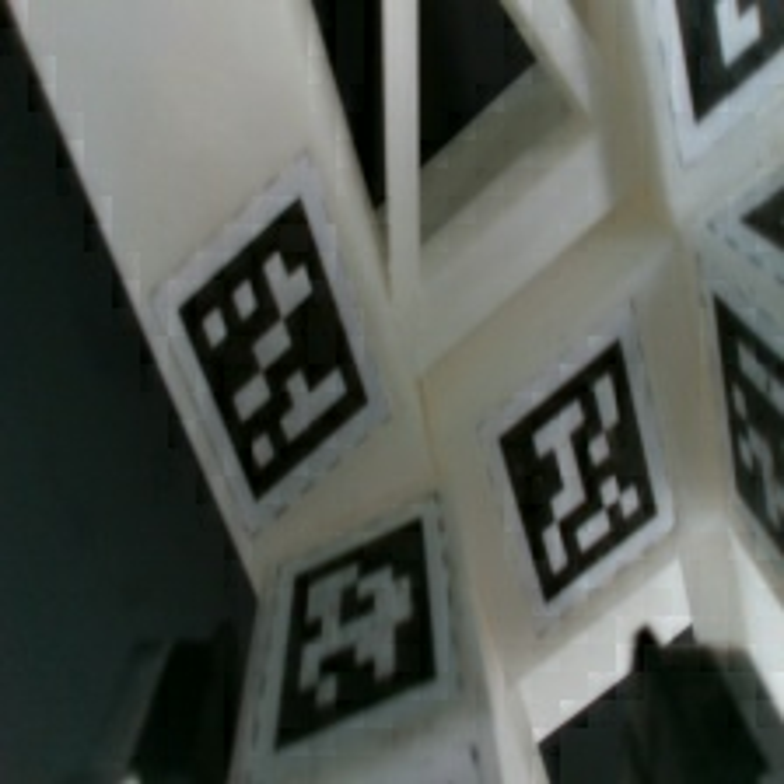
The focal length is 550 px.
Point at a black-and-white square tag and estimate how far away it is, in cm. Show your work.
Location: (264, 330)
Edge pixels: (192, 377), (356, 316)
Size in the image = √((356 - 192)² + (377 - 316)²) = 175 px
Physical size ≈ 2.4 cm
Distance = focal length · physical size / size in the image = 550 · 2.4 / 175 = 7.5 cm
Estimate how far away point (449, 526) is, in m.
0.079
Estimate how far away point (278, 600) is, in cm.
7.8
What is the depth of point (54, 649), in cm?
19.1
